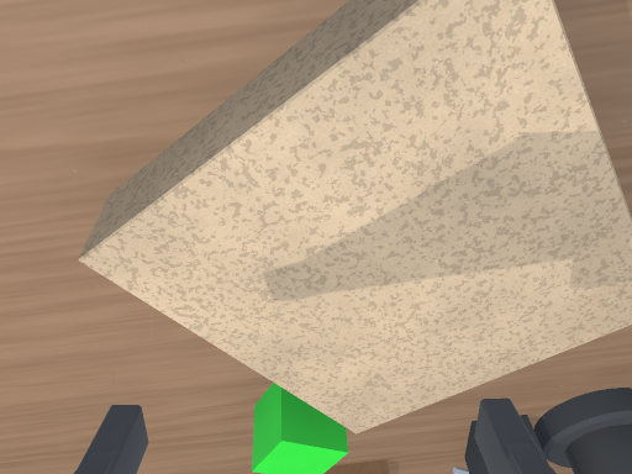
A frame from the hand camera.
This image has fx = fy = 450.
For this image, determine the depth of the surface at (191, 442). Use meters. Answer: The surface at (191, 442) sits about 0.343 m away.
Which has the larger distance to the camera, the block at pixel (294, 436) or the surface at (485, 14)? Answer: Farther: the block at pixel (294, 436)
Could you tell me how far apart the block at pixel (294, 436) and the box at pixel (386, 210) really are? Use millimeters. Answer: About 167 mm, straight-line.
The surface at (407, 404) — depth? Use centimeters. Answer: I'd estimate 24.2 cm.
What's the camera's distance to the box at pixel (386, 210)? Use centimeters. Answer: 15.5 cm, roughly.
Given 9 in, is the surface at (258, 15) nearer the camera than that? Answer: yes
